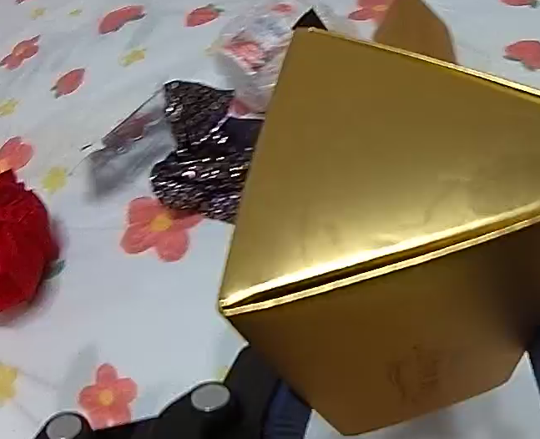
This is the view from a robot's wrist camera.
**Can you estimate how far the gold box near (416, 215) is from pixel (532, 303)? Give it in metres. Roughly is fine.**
0.04 m

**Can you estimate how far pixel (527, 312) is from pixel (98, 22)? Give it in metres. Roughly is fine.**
0.50 m

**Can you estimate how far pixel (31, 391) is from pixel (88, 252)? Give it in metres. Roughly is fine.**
0.09 m

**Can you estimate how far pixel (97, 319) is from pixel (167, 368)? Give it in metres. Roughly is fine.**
0.05 m

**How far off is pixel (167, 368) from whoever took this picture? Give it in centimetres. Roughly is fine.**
25 cm

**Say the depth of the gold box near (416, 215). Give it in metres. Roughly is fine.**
0.06 m

